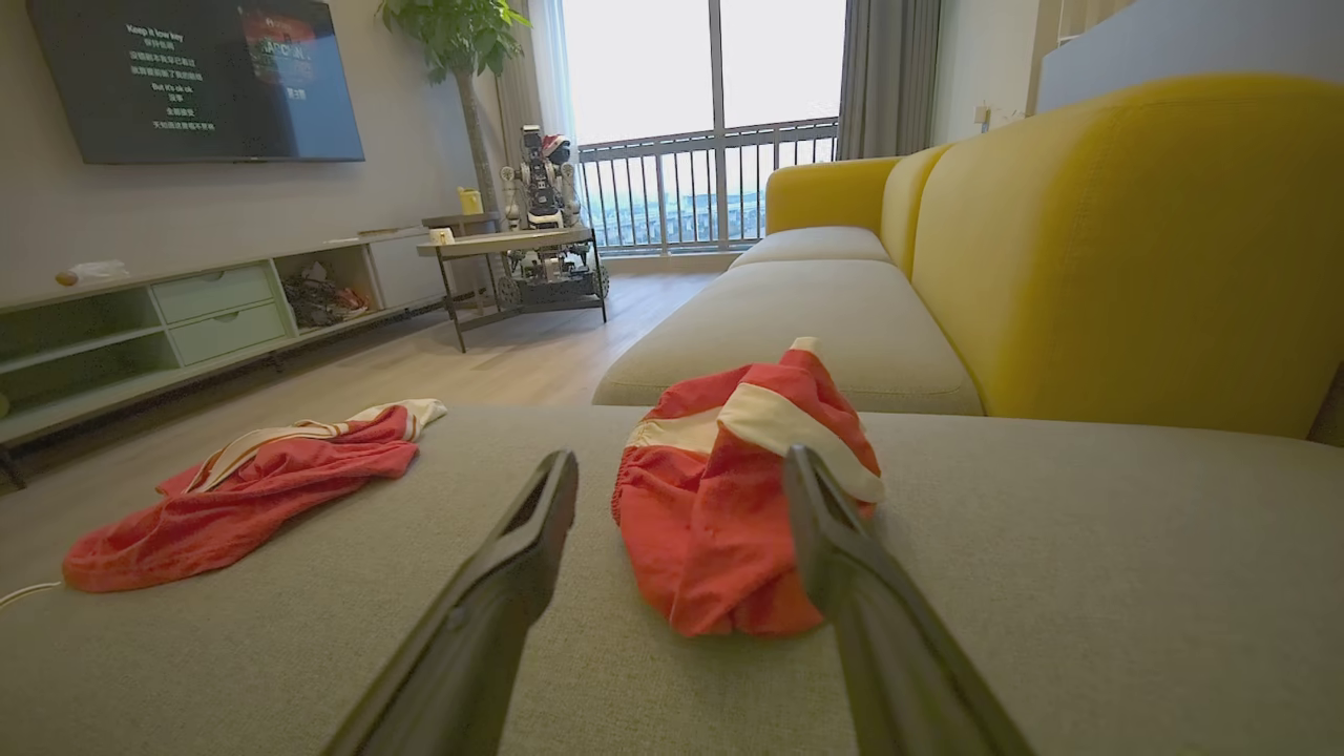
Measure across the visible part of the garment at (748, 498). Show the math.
Real size ~ 16.1 cm
Opposite edges: (704, 377), (797, 632)
Size in pixels = sqrt((797 - 704)**2 + (632 - 377)**2) = 271 px
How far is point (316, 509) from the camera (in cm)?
42.5
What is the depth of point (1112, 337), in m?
0.548
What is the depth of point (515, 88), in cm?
381.6
